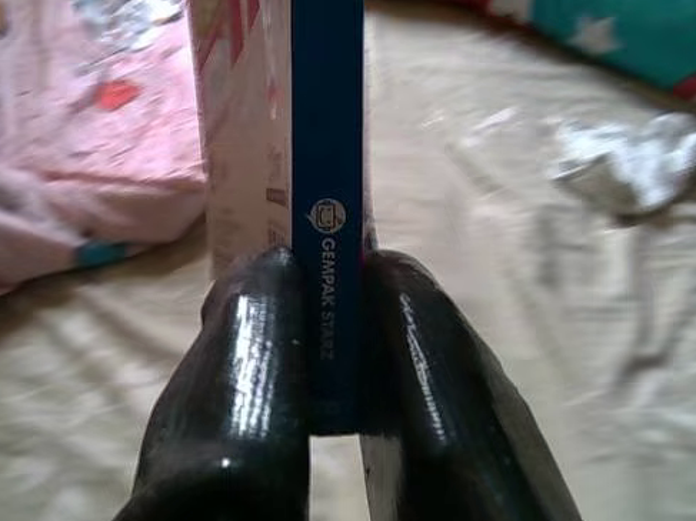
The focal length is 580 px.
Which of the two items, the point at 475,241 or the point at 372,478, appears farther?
the point at 475,241

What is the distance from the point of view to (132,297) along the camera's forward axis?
43.4 centimetres

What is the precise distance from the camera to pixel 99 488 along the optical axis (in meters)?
0.330

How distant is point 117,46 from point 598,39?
60.2cm

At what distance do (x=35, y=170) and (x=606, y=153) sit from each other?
0.531m

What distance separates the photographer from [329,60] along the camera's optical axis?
0.247ft

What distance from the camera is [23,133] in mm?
521

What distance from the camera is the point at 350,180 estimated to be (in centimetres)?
7.8

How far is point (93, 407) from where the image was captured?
36.8 cm

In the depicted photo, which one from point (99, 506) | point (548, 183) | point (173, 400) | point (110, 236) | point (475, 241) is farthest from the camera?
point (548, 183)

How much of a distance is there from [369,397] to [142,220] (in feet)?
1.386

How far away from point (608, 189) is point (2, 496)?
56.1 cm

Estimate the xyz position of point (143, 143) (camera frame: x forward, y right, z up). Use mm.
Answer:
(550, -204, 116)

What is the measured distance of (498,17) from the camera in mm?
835

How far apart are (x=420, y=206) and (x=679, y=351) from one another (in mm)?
241

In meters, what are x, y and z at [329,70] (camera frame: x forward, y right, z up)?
(0.076, -0.003, 0.025)

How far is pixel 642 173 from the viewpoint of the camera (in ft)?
1.925

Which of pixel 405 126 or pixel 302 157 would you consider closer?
pixel 302 157

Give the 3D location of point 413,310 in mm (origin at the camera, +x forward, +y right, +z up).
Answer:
(71, 8, -6)

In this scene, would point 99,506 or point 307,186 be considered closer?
point 307,186

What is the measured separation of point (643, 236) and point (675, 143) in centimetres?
13.6

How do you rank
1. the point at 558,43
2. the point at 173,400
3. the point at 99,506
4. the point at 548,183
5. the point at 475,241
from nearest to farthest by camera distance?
the point at 173,400, the point at 99,506, the point at 475,241, the point at 548,183, the point at 558,43

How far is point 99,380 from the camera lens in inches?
15.05
